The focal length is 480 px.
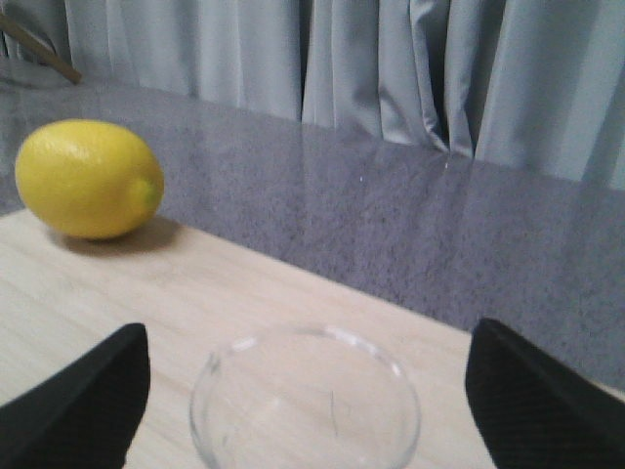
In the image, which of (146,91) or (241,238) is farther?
(146,91)

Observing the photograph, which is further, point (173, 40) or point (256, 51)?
point (173, 40)

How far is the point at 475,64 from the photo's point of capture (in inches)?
19.13

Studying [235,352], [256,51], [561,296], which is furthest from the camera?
[256,51]

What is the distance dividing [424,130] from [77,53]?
64.4 cm

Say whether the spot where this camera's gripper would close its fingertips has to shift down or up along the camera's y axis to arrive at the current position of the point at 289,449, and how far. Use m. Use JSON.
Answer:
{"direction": "down", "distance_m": 0.043}

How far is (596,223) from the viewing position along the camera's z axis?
1.266 ft

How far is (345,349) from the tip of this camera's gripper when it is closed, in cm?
9.2

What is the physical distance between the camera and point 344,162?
48.9 cm

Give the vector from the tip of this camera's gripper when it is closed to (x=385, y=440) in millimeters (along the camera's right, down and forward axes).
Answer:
(23, 42, 48)

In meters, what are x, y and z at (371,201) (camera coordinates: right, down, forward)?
(0.047, -0.019, 0.404)

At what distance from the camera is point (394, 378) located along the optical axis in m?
0.191

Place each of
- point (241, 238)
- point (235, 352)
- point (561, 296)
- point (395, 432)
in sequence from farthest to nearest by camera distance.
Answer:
point (241, 238), point (561, 296), point (235, 352), point (395, 432)

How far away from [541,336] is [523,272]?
0.067 m

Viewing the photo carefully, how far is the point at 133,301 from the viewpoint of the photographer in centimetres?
23.0

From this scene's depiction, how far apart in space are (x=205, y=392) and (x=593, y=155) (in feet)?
1.493

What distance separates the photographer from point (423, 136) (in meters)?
0.546

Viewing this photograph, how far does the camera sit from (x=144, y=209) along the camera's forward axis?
0.870ft

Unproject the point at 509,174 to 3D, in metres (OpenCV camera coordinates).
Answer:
(0.195, -0.050, 0.485)

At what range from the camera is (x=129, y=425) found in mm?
101

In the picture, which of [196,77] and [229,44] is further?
[196,77]

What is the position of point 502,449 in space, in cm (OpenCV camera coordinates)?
(3.9, 4.7, 10.0)

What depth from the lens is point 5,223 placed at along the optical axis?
0.964 feet

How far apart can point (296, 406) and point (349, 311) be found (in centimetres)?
6.4

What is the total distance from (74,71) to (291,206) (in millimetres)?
568

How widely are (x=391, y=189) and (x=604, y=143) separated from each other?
22.3 centimetres

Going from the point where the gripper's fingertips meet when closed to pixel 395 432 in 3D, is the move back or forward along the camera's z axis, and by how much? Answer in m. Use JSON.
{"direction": "forward", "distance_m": 0.051}
